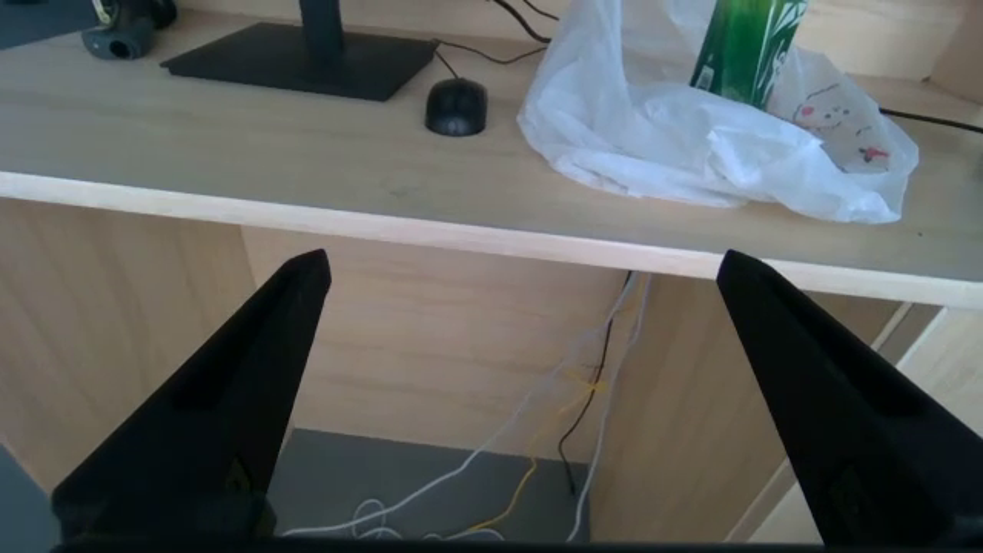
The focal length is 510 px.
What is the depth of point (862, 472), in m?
0.078
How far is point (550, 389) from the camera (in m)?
1.010
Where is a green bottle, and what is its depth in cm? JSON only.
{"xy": [750, 37], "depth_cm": 36.1}
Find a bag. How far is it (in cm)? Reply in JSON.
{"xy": [675, 125], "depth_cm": 30.1}
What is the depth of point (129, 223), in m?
0.633
